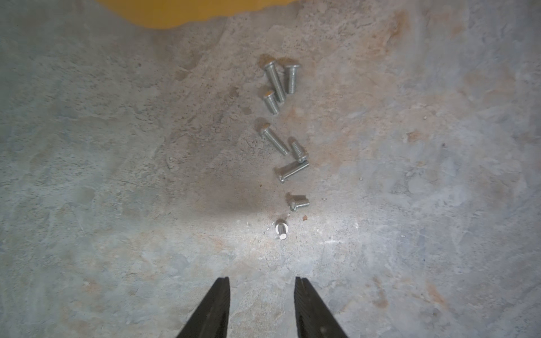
Input: What is the two-direction offset between the gripper axis and the yellow storage box at x=175, y=11?
Output: 50 millimeters left, then 117 millimeters up.
